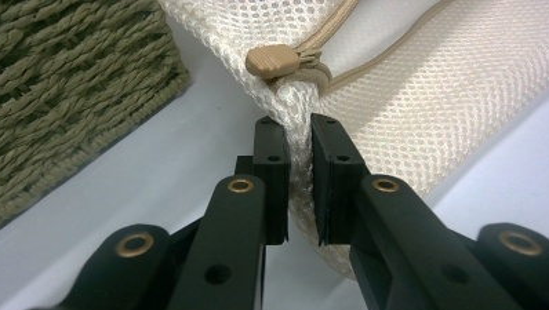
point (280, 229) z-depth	0.079 metres
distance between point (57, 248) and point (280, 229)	0.096 metres
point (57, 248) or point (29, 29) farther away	point (57, 248)
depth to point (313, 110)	0.102 metres
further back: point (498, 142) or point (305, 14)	point (498, 142)
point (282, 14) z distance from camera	0.101 metres
